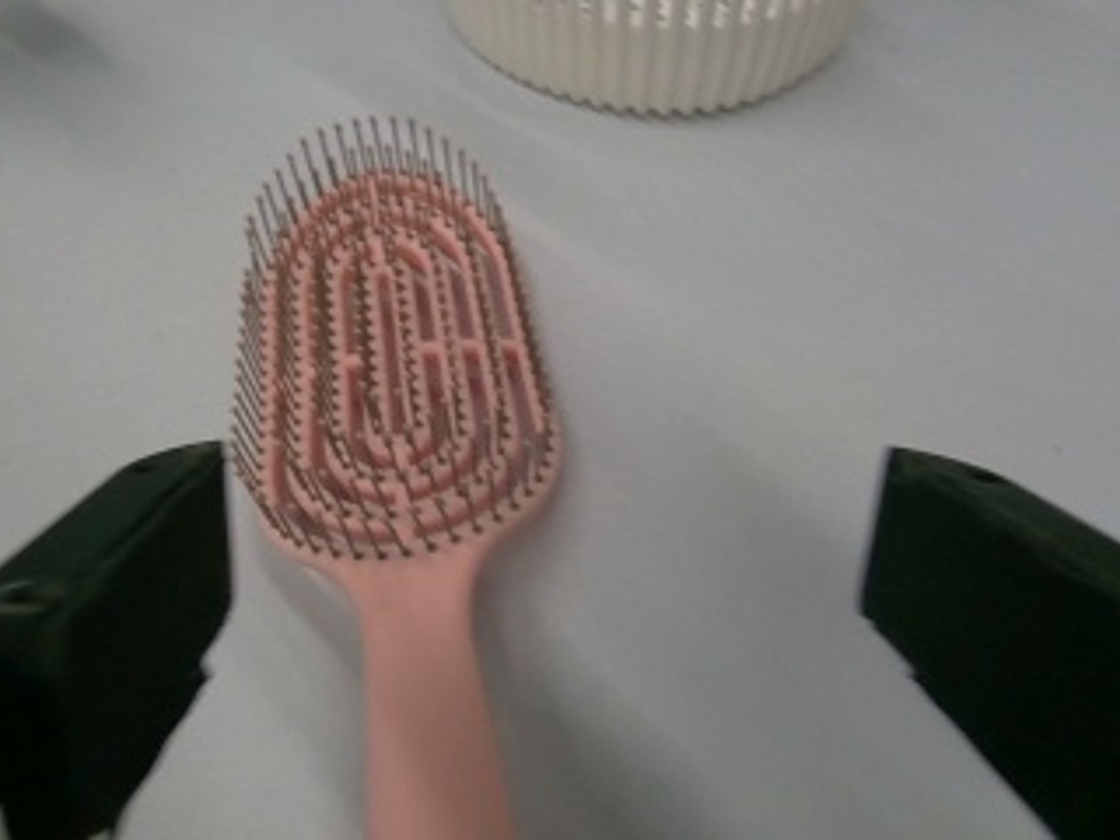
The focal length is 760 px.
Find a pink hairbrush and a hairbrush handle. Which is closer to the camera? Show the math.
Pink hairbrush: pixel (397, 432), depth ≈ 17.1 cm
Hairbrush handle: pixel (439, 792), depth ≈ 11.8 cm
Comparison: 11.8 < 17.1
Answer: hairbrush handle
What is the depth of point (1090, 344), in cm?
18.1
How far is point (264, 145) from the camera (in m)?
0.26
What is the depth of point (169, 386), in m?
0.20
